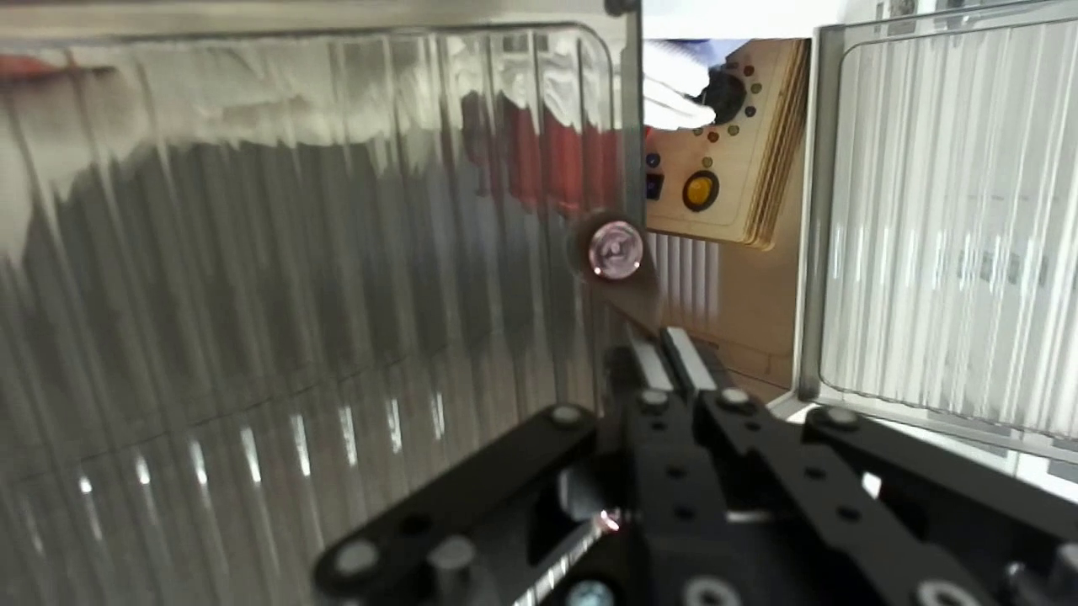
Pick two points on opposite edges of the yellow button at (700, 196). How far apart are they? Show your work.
True size: about 2.3 cm
Edges: (700, 170), (700, 211)
Size in pixels = 211 - 170 = 41 px
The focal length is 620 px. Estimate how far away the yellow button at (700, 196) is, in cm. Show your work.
Distance from the camera = focal length * true size / size in pixels = 620 * 2.3 / 41 = 34.8 cm
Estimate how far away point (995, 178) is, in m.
0.284
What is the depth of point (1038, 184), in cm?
27.4
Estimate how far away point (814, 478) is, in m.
0.097
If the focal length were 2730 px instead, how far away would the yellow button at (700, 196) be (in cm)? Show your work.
Distance from the camera = focal length * true size / size in pixels = 2730 * 2.3 / 41 = 153.1 cm
